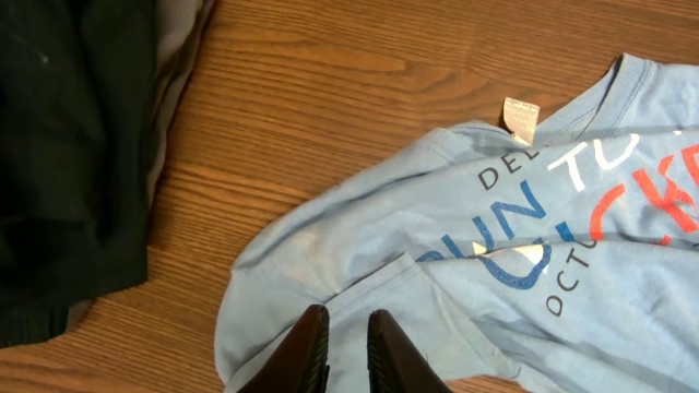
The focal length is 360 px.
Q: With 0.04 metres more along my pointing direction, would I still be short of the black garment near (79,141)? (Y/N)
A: Y
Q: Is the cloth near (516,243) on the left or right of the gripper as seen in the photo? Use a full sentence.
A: From the hand's current position, the cloth near (516,243) is to the right.
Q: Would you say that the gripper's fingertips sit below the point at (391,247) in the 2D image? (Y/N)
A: Y.
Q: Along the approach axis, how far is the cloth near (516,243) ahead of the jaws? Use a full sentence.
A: The approach-axis offset between the TCP and the cloth near (516,243) is 14.4 centimetres.
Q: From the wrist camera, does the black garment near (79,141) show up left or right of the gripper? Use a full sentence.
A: With the gripper as reference, the black garment near (79,141) sits to the left.
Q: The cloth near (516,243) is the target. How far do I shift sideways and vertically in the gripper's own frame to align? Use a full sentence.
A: The alignment correction needed for the cloth near (516,243) in the gripper's own frame is 12.0 centimetres right and 7.0 centimetres down.
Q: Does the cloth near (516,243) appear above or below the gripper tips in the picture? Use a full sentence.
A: The cloth near (516,243) appears above the gripper tips in the picture.
